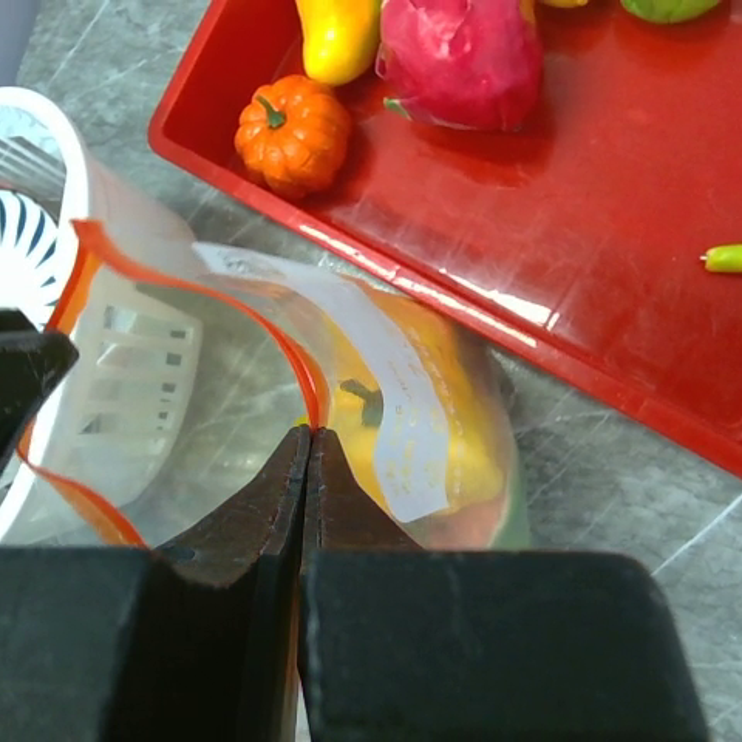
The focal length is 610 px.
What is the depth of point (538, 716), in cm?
2.9
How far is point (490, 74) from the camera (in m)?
0.332
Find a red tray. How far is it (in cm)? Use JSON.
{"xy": [557, 235], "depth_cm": 38.0}
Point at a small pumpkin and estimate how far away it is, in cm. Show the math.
Location: (292, 138)
Opposite edges: (244, 108), (342, 161)
Size in the image = √((342 − 244)² + (161 − 108)²) = 111 px
True size ≈ 7.9 cm
Depth = focal length × true size ÷ size in the image = 610 × 7.9 ÷ 111 = 43.4 cm
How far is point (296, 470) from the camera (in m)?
0.113
